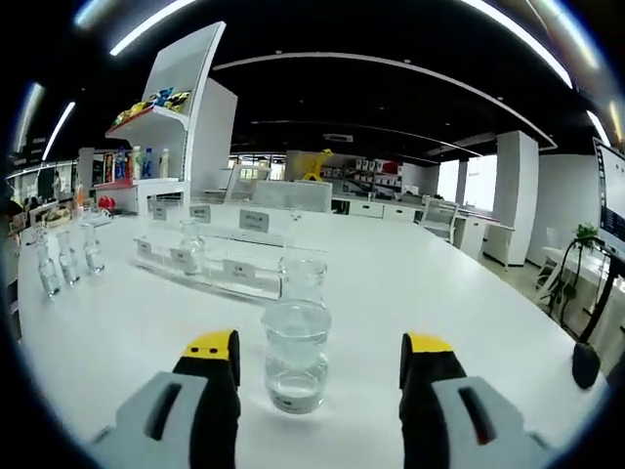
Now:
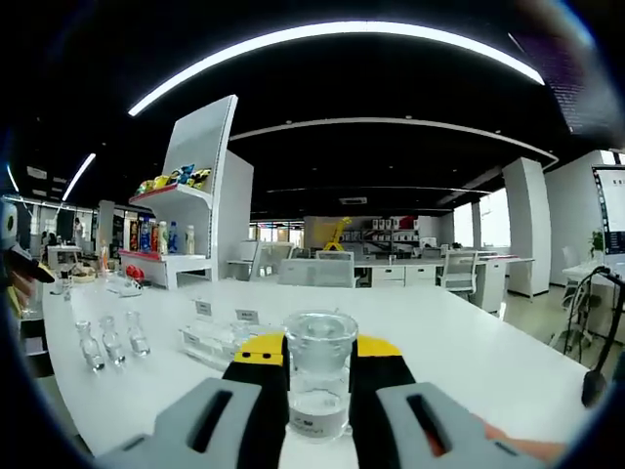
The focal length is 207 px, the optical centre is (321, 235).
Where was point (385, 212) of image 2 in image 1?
[370, 154]
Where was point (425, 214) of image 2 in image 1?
[410, 162]
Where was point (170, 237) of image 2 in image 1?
[144, 164]
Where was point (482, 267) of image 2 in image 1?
[462, 222]
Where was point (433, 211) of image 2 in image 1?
[419, 161]
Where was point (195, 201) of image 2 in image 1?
[172, 125]
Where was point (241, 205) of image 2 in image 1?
[221, 135]
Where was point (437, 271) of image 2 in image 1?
[416, 215]
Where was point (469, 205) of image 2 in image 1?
[456, 162]
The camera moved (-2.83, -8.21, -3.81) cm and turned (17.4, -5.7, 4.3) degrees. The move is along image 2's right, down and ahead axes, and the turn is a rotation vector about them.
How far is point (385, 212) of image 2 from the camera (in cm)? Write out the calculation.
Same point in image 1: (370, 154)
Lens distortion: too large to triangulate
Depth by eye ≈ 534.6 cm
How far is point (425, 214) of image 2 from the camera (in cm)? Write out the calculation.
Same point in image 1: (410, 162)
Lens distortion: too large to triangulate
Depth by eye ≈ 521.2 cm
